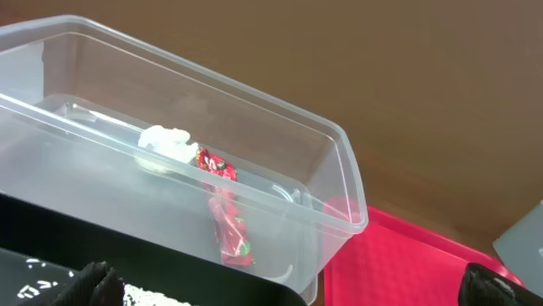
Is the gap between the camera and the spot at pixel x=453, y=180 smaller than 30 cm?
No.
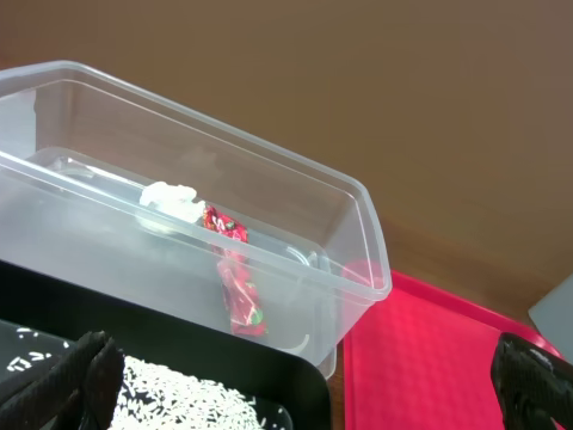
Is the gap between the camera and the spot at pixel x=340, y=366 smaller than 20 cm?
No.
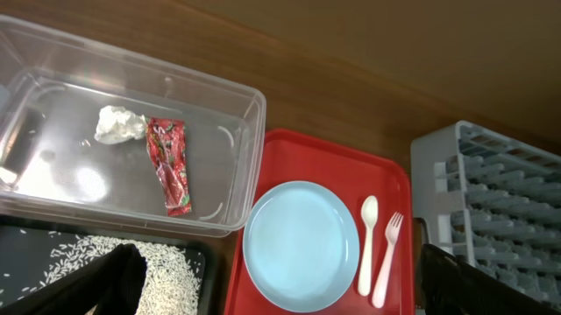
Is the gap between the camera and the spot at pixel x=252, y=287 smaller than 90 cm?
Yes.
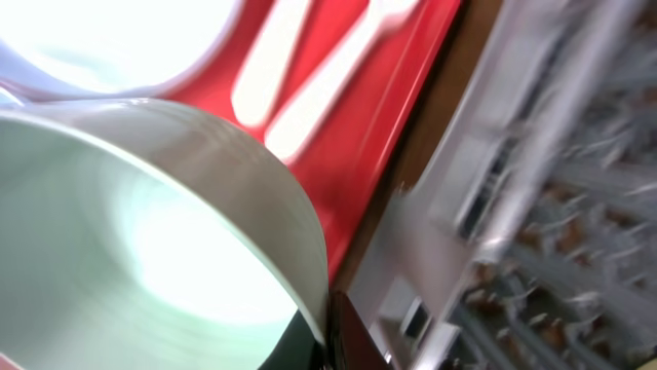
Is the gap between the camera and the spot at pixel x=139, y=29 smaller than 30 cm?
Yes.
